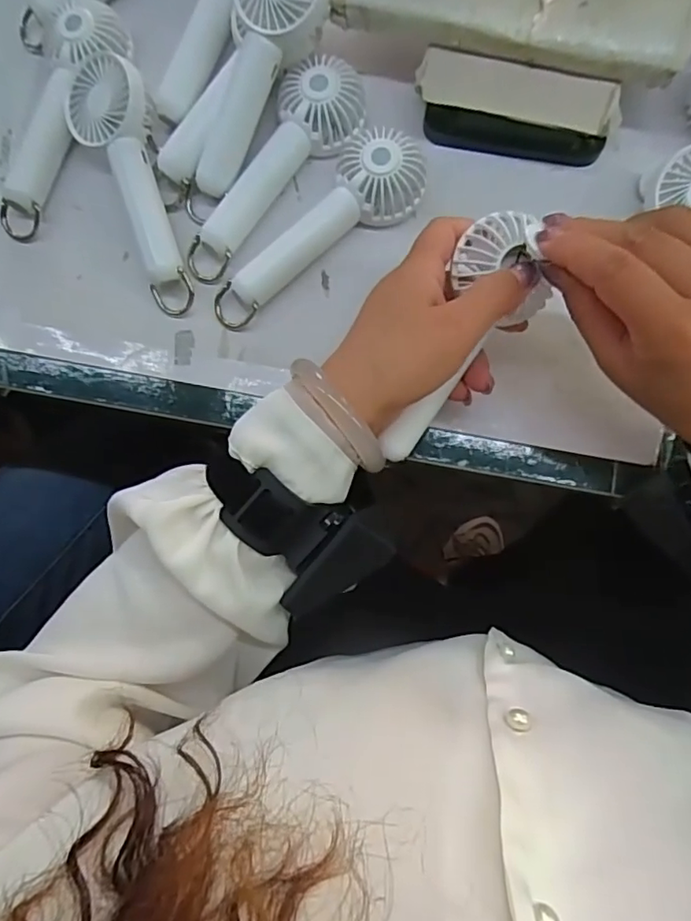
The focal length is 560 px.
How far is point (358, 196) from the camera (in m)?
0.34
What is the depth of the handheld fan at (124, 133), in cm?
36.5
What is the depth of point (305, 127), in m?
0.35
